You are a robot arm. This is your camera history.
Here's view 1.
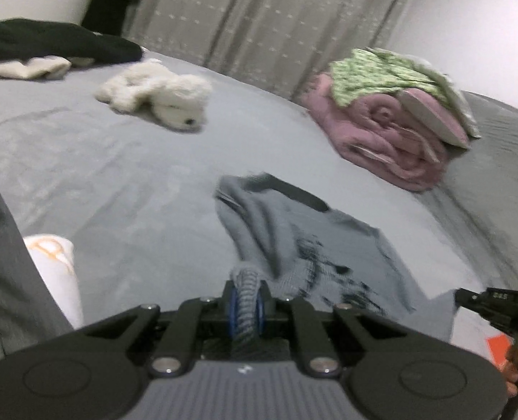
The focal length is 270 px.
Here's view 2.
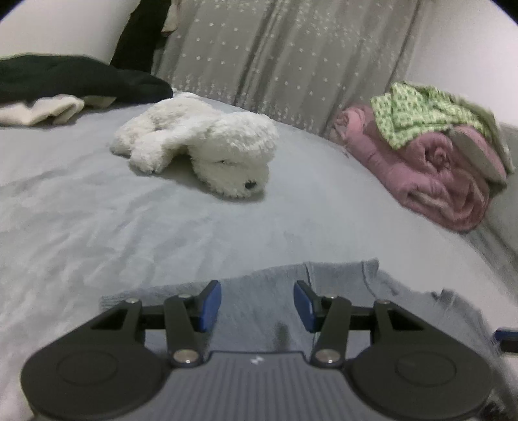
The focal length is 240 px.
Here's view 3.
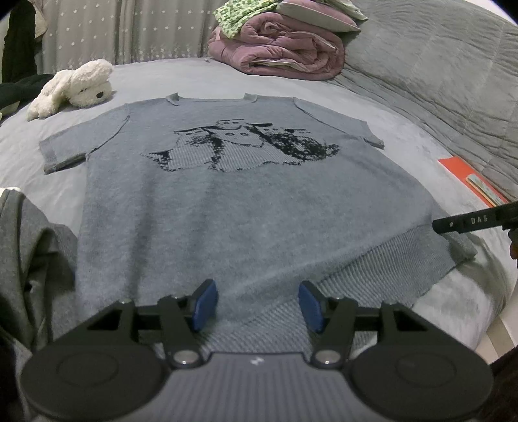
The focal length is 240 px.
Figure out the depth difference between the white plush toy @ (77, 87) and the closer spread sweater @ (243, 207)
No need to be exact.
154 millimeters farther.
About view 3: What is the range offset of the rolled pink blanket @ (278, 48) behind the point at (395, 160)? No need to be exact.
Roughly 396 millimeters.
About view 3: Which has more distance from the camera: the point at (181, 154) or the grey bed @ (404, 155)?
Looks like the grey bed @ (404, 155).
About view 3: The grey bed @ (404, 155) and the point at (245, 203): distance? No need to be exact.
About 388 millimeters, straight-line.
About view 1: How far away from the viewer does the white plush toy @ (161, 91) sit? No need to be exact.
473 millimeters from the camera.
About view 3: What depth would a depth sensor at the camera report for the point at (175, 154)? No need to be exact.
I'd say 261 millimeters.
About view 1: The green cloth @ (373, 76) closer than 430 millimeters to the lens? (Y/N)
N.
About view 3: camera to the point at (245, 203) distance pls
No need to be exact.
Estimated at 218 millimeters.
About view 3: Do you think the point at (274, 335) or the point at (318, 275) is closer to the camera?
That would be the point at (274, 335).
